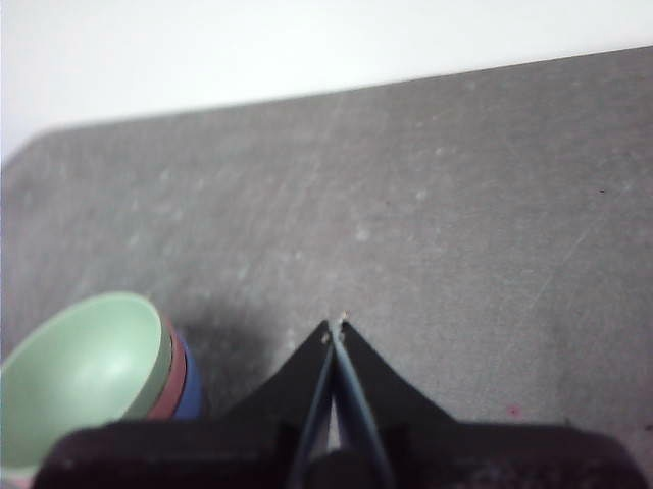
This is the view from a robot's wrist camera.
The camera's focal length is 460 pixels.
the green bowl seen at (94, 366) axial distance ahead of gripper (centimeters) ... 23
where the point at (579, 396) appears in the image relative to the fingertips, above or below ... below
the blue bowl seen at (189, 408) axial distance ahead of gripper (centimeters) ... 17
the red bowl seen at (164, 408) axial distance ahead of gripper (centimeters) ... 15
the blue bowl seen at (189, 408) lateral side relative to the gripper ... left
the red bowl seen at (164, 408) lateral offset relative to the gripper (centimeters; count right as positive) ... -12
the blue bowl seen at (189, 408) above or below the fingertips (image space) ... below
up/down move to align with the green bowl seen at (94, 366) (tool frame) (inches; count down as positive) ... 7
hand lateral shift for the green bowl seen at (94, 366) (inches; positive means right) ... -8
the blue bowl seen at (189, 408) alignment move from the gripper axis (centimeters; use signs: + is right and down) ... [-11, 18]
